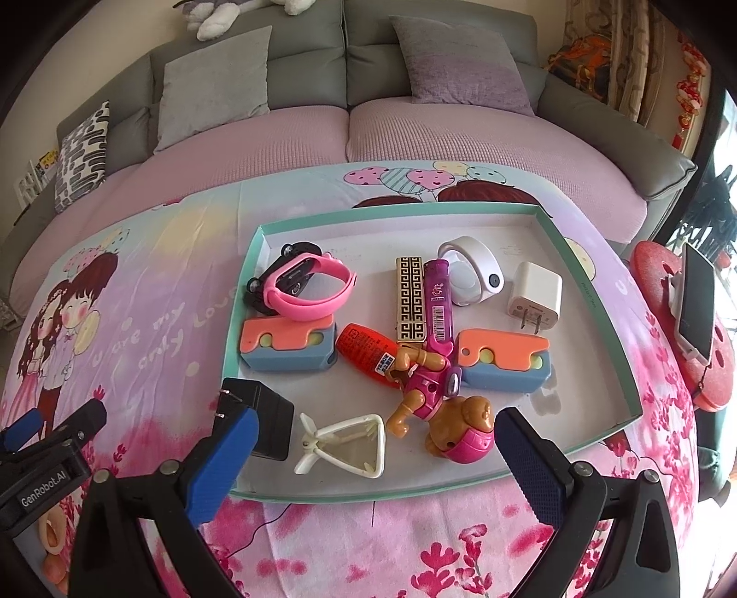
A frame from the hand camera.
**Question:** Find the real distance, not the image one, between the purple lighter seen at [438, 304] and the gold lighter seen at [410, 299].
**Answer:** Close to 2.0 cm.

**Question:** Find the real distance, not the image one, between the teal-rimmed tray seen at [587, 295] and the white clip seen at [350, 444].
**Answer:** Close to 22.9 cm.

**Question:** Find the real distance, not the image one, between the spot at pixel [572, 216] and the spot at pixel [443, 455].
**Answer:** Close to 34.3 cm.

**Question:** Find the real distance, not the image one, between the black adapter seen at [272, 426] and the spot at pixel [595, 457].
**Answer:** Close to 22.7 cm.

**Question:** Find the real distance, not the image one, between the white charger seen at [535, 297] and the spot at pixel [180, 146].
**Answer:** Close to 90.5 cm.

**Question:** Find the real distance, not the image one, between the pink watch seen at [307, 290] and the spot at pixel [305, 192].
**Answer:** Close to 16.7 cm.

